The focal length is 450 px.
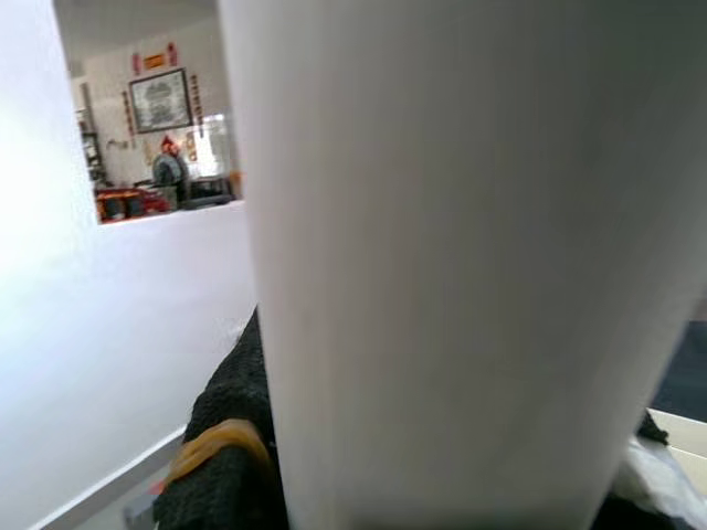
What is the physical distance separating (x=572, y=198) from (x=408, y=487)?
0.04 meters

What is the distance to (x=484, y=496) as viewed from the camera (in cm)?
6.4

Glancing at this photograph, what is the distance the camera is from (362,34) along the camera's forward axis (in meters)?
0.05

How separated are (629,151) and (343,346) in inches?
1.58

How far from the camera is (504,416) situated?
0.193 feet

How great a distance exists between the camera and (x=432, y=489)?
0.06 metres

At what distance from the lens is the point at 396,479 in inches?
2.50

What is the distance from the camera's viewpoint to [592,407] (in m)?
0.06

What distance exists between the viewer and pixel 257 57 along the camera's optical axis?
0.176ft

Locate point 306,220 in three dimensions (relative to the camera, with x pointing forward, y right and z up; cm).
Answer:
(5.5, -0.6, 0.5)

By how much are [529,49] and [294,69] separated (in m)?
0.03

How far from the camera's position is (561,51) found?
4.5cm

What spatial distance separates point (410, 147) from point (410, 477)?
46mm

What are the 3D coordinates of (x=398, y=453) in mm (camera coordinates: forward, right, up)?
(62, 6, -27)

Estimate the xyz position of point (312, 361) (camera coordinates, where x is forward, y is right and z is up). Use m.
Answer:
(0.061, -0.006, -0.014)

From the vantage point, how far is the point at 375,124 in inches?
1.95

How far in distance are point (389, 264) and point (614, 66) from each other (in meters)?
0.03
